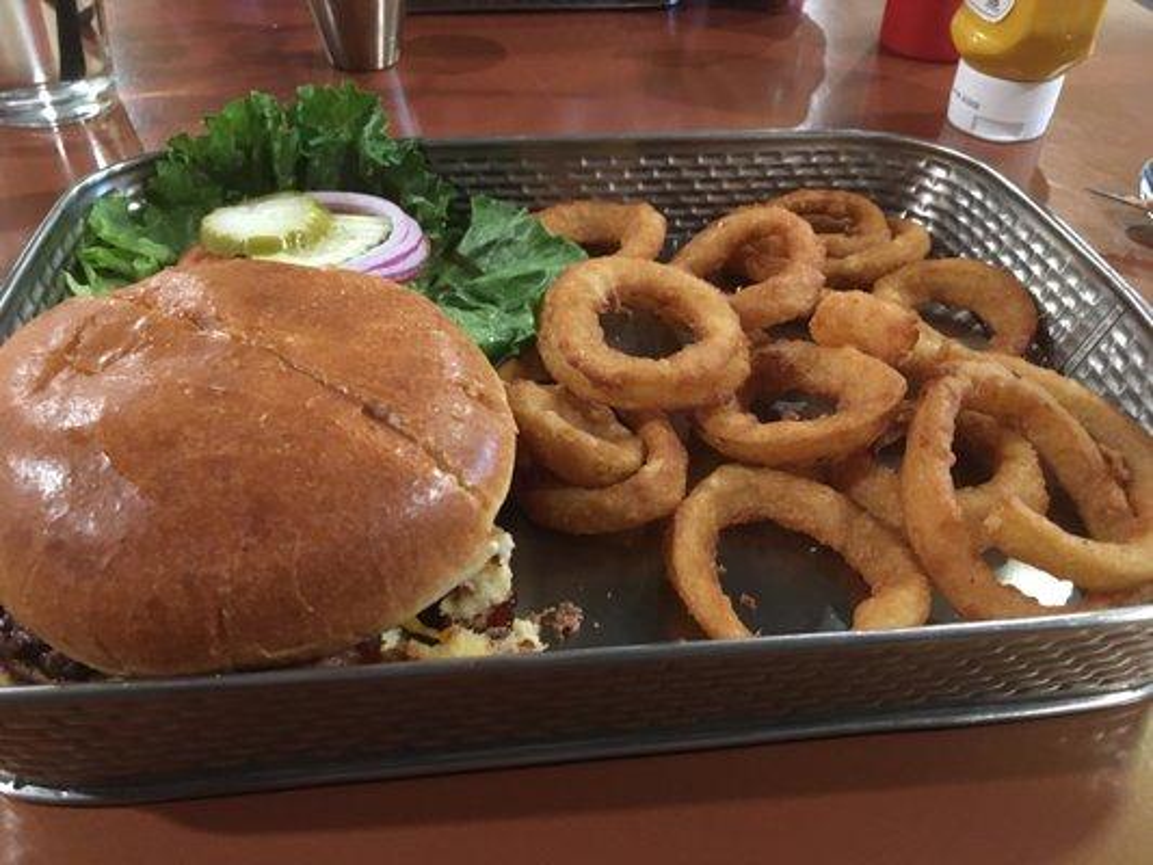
Q1. How big is the pickle slice seen at 338,243 along its longest side?
A1. 41 mm or so.

Q2. Which of the two, the green lettuce leaf seen at 327,158 or the onion ring seen at 797,517, is bigger when measured along its longest axis?
A2. Probably the green lettuce leaf.

Q3. Which of the green lettuce leaf seen at 327,158 and the onion ring seen at 797,517 is the camera farther from?
A3. My answer is the green lettuce leaf.

